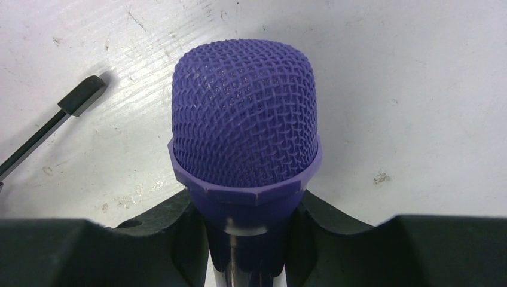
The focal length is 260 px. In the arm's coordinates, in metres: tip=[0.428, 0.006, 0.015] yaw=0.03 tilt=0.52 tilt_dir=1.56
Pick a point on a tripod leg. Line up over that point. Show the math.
Tripod leg: pixel (54, 128)
Where the gripper would land: (246, 174)
Error right in the picture ≈ -0.095 m
Error up in the picture ≈ 0.031 m
Picture right, in the arm's axes = (cos(yaw), sin(yaw)) = (cos(0.03), sin(0.03)) = (1.000, 0.030)
Picture up, in the arm's axes = (-sin(yaw), cos(yaw)) = (-0.030, 1.000)
Move = error right · picture right + error up · picture up = -0.095 · (1.000, 0.030) + 0.031 · (-0.030, 1.000) = (-0.096, 0.028) m
Goal = tip + move = (0.428, 0.006) + (-0.096, 0.028) = (0.332, 0.034) m
Distance to move = √((-0.096)² + 0.028²) = 0.100 m
Already lined up (within 0.02 m)? 0.100 ≥ 0.02, so no
